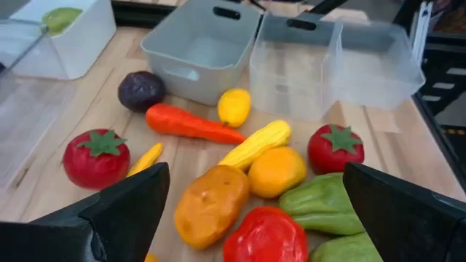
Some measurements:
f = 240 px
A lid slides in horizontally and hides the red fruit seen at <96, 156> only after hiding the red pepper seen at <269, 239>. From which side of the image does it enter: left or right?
right
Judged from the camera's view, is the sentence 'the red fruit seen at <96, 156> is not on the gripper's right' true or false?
true
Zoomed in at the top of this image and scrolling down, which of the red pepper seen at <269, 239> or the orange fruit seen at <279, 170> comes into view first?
the orange fruit
